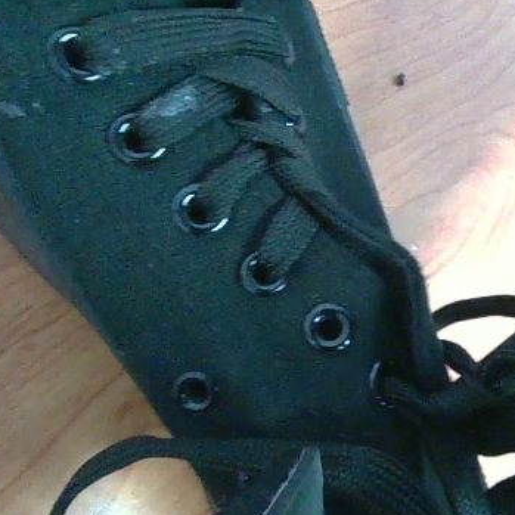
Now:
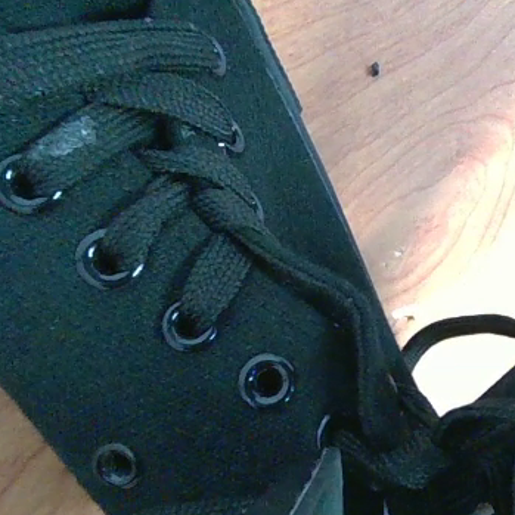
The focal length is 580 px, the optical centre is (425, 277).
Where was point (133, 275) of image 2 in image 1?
[219, 225]
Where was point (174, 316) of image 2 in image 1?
[253, 264]
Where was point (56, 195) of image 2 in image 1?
[160, 151]
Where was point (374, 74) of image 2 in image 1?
[399, 84]
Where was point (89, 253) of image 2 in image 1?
[183, 203]
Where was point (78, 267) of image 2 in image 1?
[174, 215]
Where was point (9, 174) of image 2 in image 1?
[123, 129]
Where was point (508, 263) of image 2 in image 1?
[509, 267]
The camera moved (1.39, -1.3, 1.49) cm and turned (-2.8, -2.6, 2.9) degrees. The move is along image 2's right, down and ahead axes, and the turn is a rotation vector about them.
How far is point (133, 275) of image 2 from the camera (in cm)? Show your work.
In image 1: (219, 225)
Lens distortion: small
Corrected for the turn = (219, 225) rotated by (2.8, 2.6, -2.9) degrees = (244, 207)
Parallax in x = 244 - 133 = 111 px
Pixels from centre = 244 - 425 = -181 px
Depth = (focal length × move right - pixels from centre × move ahead) / parallax = (580 × 1.39 - (-181) × 1.49) / 111 = (806.2 - (-269.69)) / 111 = 1075.89 / 111 = 9.7 cm
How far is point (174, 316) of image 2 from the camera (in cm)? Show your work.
In image 1: (253, 264)
Lens distortion: small
Corrected for the turn = (253, 264) rotated by (2.8, 2.6, -2.9) degrees = (280, 244)
Parallax in x = 280 - 174 = 106 px
Pixels from centre = 280 - 425 = -145 px
Depth = (focal length × move right - pixels from centre × move ahead) / parallax = (580 × 1.39 - (-145) × 1.49) / 106 = (806.2 - (-216.05)) / 106 = 1022.25 / 106 = 9.6 cm
